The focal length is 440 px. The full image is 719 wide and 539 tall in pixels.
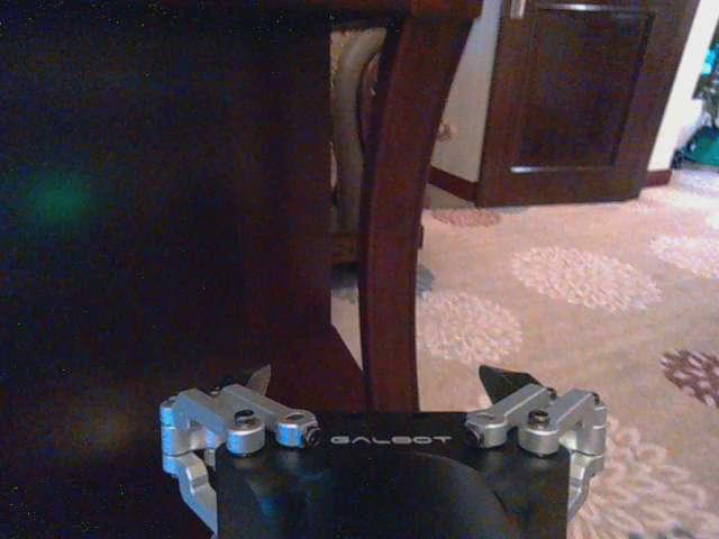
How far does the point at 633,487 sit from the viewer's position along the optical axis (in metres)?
0.682

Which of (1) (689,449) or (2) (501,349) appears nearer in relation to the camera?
(1) (689,449)

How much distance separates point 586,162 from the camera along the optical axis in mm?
1882

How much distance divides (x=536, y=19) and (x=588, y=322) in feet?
3.764

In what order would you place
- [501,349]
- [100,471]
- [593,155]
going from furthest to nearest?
[593,155] > [501,349] > [100,471]

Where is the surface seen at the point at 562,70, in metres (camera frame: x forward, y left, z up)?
(1.673, -0.796, 0.780)

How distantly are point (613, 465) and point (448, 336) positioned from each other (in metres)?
0.418

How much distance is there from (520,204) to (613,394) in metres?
1.177

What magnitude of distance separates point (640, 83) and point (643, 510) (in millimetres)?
1745

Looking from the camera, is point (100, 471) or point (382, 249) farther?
point (100, 471)

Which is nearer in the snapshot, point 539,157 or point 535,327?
point 535,327

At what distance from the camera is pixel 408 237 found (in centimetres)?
45.8

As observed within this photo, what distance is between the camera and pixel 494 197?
1874 mm

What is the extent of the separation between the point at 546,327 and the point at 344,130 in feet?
2.240

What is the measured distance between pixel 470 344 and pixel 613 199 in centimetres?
142.2

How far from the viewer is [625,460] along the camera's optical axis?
731mm

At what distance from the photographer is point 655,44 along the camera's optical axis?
66.40 inches

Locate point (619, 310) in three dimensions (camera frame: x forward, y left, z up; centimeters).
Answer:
(116.1, -70.4, -10.0)

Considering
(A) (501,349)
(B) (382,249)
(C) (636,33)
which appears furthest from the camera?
(C) (636,33)

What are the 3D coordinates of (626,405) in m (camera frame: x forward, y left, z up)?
(0.845, -0.526, -0.258)

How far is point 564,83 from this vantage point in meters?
1.702

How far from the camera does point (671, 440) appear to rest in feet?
2.530

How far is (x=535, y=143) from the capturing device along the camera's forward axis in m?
1.796
